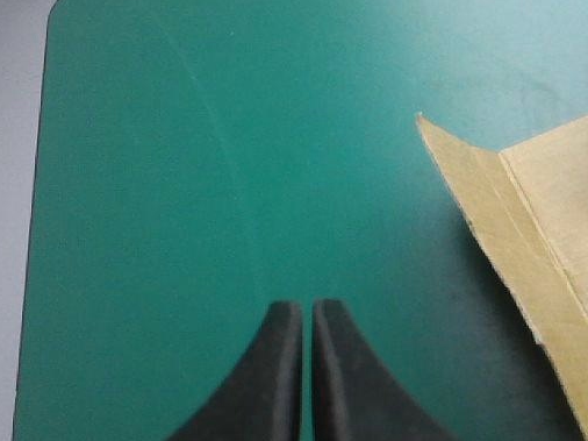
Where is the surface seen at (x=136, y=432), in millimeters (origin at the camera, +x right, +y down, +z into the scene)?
(-104, 139, 392)

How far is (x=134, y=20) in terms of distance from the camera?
0.527m

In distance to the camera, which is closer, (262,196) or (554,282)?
(554,282)

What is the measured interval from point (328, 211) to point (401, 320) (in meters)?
0.088

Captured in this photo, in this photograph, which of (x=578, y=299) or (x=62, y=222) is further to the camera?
(x=62, y=222)

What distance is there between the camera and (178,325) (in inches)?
15.95

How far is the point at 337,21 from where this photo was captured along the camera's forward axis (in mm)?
435

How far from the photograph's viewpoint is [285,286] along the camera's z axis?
0.381m

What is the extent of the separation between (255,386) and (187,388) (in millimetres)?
321

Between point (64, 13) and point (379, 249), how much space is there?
16.44 inches

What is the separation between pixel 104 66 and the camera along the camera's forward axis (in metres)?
0.524

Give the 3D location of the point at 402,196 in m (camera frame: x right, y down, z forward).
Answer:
(0.070, -0.016, 0.368)

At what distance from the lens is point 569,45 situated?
0.355 metres

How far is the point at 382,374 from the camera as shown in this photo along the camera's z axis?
0.089m

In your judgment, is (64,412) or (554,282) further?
(64,412)

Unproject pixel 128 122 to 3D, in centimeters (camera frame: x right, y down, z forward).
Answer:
(-14.1, -8.3, 48.9)

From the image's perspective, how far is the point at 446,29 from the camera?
0.395 metres

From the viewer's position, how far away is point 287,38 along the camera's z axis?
0.449 m

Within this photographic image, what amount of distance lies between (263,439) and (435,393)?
0.905 ft

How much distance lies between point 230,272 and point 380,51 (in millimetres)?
191

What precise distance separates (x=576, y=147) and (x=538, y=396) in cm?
14.3
